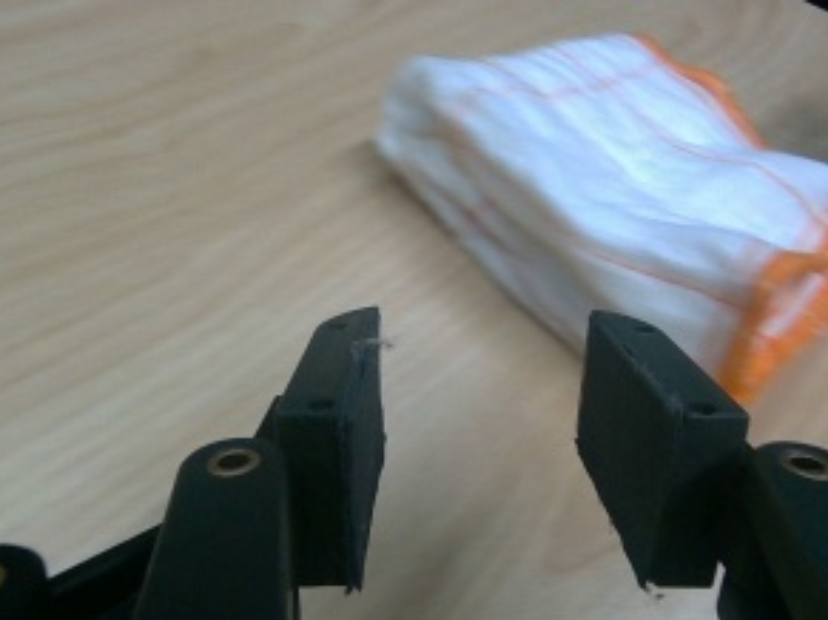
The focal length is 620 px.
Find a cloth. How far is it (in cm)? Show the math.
Location: (576, 149)
Endpoints: (413, 60), (825, 330)
Size in the image = √((825 - 413)² + (330 - 60)²) = 493 px
True size ≈ 15.2 cm
Depth = focal length × true size / size in the image = 620 × 15.2 / 493 = 19.1 cm
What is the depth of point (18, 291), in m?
0.167
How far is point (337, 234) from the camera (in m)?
0.194
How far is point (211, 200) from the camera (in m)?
0.197
